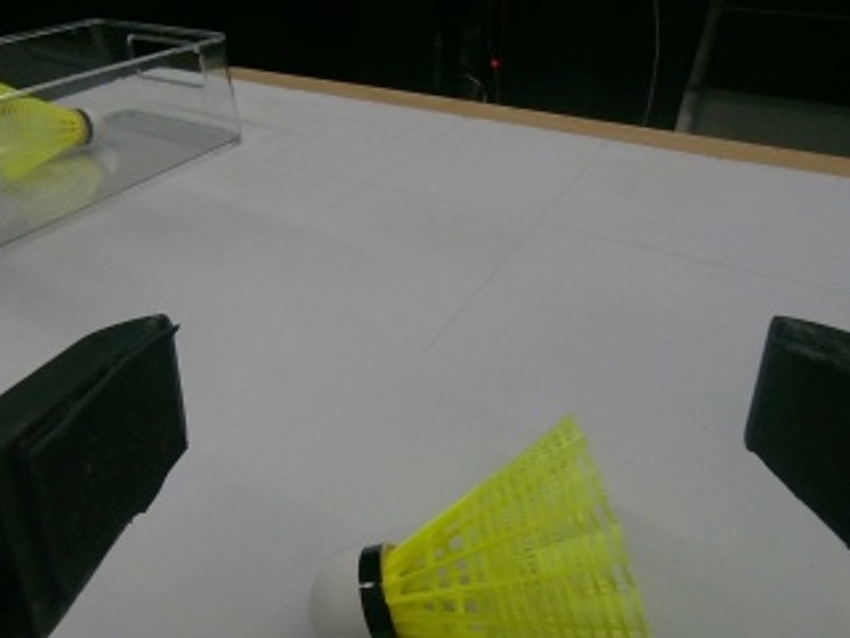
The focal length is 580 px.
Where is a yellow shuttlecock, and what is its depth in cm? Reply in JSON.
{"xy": [27, 128], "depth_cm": 31.4}
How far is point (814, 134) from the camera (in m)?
1.35
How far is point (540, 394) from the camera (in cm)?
22.5
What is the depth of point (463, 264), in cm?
30.0
